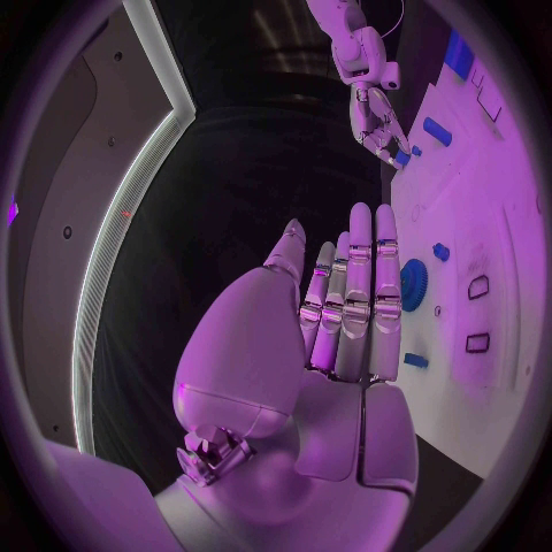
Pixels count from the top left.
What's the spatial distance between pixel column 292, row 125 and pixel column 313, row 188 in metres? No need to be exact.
0.44 meters.

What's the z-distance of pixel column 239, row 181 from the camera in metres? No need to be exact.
0.76 meters.

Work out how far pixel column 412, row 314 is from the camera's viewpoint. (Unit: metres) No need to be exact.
0.17 meters.

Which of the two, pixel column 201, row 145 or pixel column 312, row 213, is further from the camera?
Pixel column 201, row 145.

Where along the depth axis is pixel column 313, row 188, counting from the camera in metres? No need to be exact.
0.70 meters.

